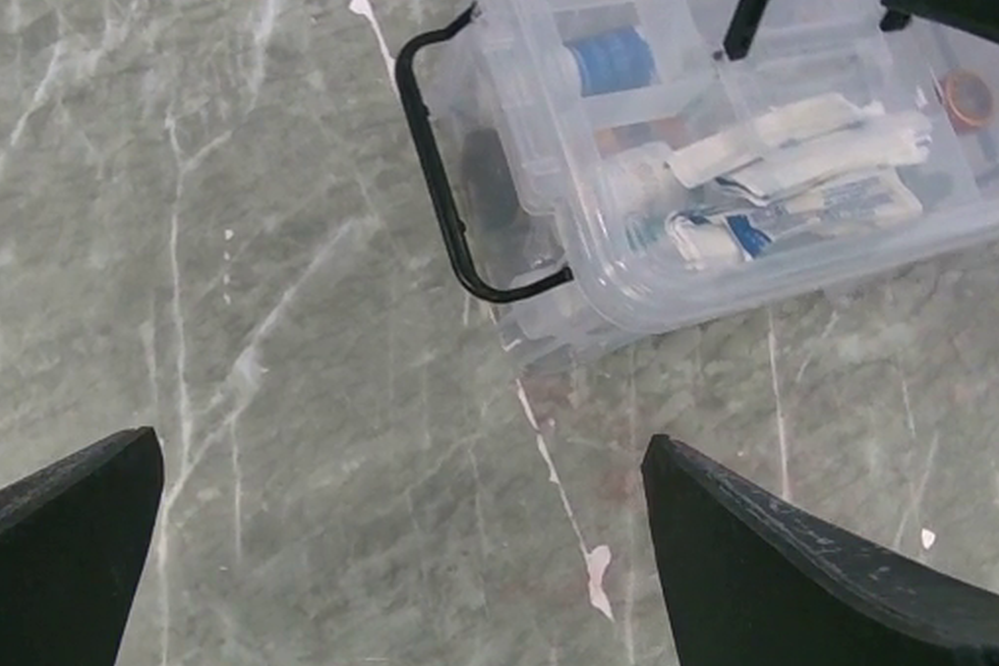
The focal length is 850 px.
**Question:** Splitting the picture with one vertical line so the lid at (740,181) and the dark handle at (451,224) land on different sides, which side gets the dark handle at (451,224): left or right?
**Answer:** Left

**Question:** If the lid at (740,181) tows the dark handle at (451,224) behind it, which way is the pair heading in the image, left or right?
**Answer:** Right

